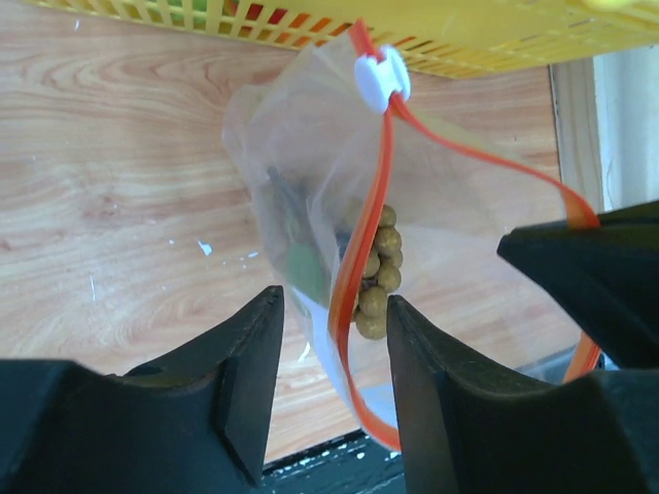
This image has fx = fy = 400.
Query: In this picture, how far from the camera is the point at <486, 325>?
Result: 19 inches
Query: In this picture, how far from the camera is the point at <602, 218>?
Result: 6 inches
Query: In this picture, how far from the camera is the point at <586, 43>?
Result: 10 inches
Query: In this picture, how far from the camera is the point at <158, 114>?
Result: 13 inches
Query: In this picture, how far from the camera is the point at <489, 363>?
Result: 3 inches
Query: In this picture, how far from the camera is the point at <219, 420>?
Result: 3 inches
